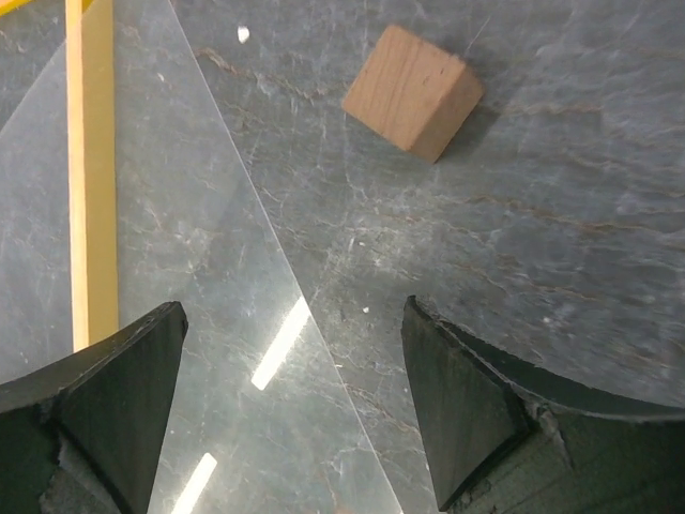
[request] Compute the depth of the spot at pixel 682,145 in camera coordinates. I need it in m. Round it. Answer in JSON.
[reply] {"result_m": 0.14}
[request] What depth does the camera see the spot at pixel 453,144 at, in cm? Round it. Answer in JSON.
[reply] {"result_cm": 17}
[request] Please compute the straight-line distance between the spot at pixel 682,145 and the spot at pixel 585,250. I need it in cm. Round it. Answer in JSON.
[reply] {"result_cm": 4}
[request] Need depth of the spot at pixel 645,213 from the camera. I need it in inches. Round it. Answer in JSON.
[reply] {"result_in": 6}
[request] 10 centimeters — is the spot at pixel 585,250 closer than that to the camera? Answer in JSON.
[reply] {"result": false}
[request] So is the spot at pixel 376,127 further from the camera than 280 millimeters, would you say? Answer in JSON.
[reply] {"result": false}
